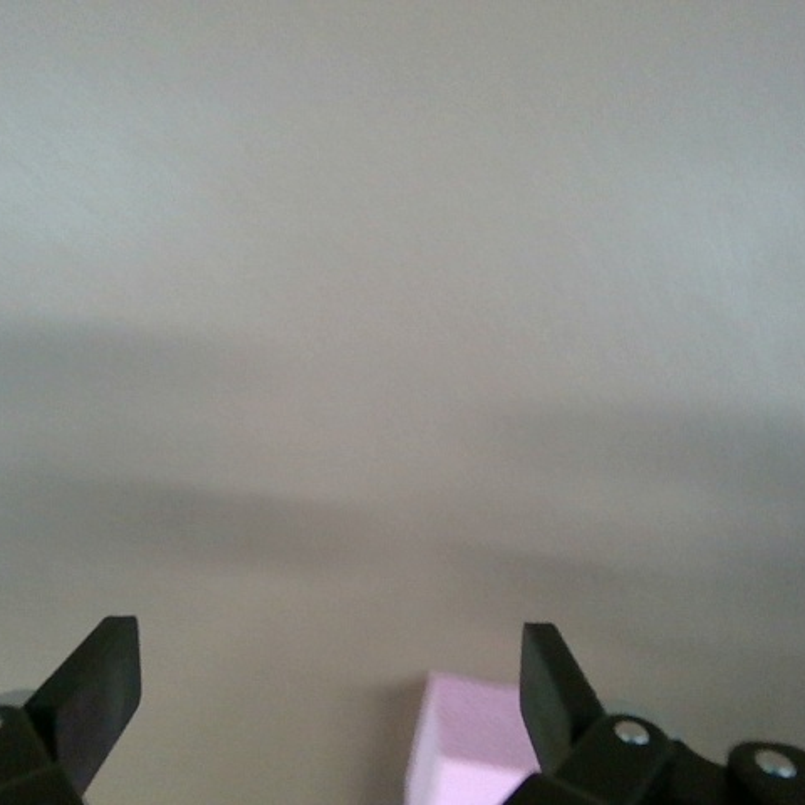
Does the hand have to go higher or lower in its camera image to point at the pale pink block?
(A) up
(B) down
B
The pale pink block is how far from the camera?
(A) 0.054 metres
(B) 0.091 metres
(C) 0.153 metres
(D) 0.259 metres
D
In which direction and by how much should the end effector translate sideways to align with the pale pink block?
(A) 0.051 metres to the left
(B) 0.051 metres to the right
B
